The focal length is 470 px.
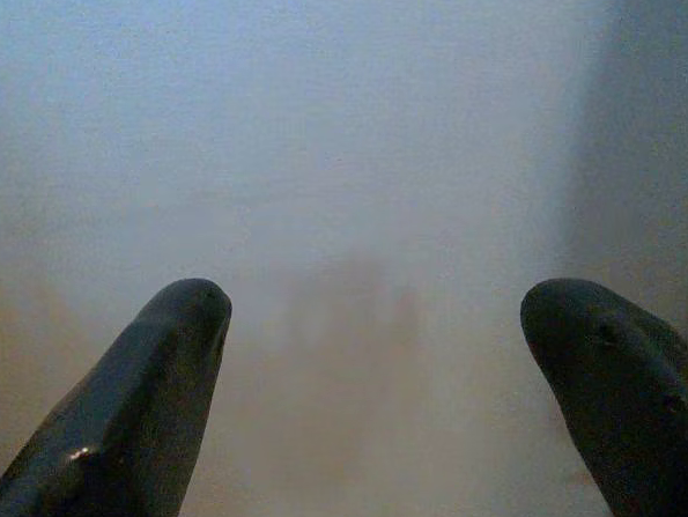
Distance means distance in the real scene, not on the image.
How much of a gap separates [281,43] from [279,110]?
0.044 meters

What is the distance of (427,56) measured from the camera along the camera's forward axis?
11.98 inches

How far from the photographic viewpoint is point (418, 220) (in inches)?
14.80

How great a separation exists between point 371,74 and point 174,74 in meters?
0.132

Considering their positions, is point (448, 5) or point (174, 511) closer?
point (174, 511)

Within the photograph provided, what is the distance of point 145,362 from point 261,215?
0.314m

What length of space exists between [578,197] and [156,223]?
333mm

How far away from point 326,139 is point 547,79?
0.154 meters

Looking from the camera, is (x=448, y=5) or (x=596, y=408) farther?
(x=448, y=5)

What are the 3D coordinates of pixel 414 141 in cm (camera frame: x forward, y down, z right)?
(33.8, -8.4, 5.0)

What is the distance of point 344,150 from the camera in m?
0.343

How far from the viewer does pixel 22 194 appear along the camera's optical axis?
0.368 m

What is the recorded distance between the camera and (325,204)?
368 mm

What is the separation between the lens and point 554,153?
0.343 m

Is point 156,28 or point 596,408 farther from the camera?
point 156,28

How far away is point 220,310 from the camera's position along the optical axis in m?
0.101

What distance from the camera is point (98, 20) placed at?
0.972 feet

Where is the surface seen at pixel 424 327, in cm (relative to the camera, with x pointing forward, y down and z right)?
(44.1, 6.5, 7.5)

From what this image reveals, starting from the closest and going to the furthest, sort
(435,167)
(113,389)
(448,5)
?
(113,389) < (448,5) < (435,167)

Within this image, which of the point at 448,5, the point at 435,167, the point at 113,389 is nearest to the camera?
the point at 113,389

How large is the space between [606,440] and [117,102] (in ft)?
1.140

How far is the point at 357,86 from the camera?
31.6 centimetres

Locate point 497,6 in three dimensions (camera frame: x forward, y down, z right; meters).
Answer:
(0.287, -0.154, 0.094)
